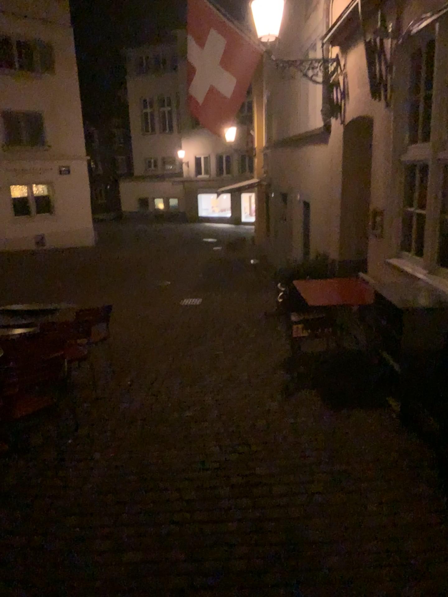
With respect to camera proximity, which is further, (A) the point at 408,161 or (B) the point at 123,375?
(B) the point at 123,375

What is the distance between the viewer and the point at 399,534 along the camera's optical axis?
2385 mm

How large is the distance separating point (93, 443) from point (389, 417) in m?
2.19

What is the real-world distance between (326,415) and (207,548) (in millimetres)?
1789

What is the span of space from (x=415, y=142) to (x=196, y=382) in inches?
115

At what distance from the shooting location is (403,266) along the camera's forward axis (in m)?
4.60

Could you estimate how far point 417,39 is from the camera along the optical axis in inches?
158

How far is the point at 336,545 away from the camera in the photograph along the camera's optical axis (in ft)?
7.62

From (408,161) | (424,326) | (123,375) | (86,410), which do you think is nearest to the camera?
(424,326)

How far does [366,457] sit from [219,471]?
938 mm

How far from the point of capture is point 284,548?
233 cm

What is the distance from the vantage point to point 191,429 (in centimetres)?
374

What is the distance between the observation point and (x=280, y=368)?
495cm

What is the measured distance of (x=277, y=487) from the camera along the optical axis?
113 inches

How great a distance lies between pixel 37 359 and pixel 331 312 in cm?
257

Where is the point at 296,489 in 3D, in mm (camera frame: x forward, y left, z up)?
(2834, -416, -1124)

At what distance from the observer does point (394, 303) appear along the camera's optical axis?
12.3 feet

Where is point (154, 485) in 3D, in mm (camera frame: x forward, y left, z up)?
(2951, 408, -1143)

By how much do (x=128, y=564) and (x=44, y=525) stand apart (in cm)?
59

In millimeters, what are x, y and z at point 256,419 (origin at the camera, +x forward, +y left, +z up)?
(3861, -260, -990)

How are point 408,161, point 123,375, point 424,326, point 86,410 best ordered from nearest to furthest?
point 424,326 → point 86,410 → point 408,161 → point 123,375
